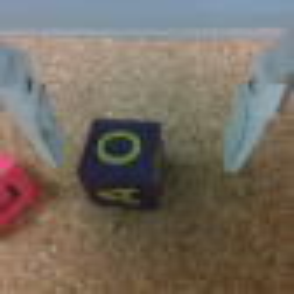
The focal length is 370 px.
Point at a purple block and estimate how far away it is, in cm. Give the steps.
Pixel: (120, 166)
Edges: (120, 120), (120, 204)
Size in pixels = 204 - 120 = 84 px
Physical size ≈ 4.2 cm
Depth = focal length × physical size / size in pixels = 370 × 4.2 / 84 = 18.5 cm
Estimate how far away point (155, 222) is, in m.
0.188
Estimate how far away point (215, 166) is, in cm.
20.3
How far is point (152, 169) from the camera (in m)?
0.168
